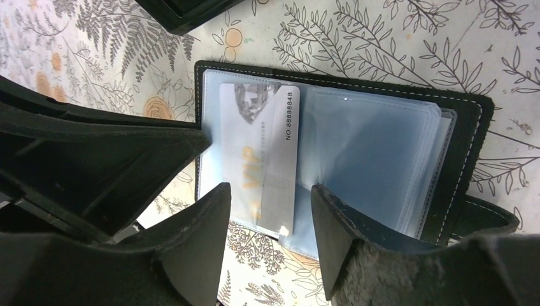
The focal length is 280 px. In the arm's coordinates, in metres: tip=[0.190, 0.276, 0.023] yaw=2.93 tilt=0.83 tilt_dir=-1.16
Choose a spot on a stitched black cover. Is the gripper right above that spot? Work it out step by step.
Stitched black cover: pixel (471, 106)
Where the gripper would land: (280, 184)
Error right in the image ≈ 0.084 m
Error up in the image ≈ 0.046 m
Image right, in the arm's axes = (cos(yaw), sin(yaw)) = (cos(2.93), sin(2.93)) = (-0.978, 0.210)
Image up, in the arm's axes = (-sin(yaw), cos(yaw)) = (-0.210, -0.978)
Move = error right * image right + error up * image up = 0.084 * (-0.978, 0.210) + 0.046 * (-0.210, -0.978) = (-0.092, -0.027) m
Target = tip + move = (0.190, 0.276) + (-0.092, -0.027) = (0.098, 0.249) m
Length of the move = sqrt((-0.092)^2 + (-0.027)^2) = 0.096 m
Lined up (within 0.02 m)? 0.096 >= 0.02, so no
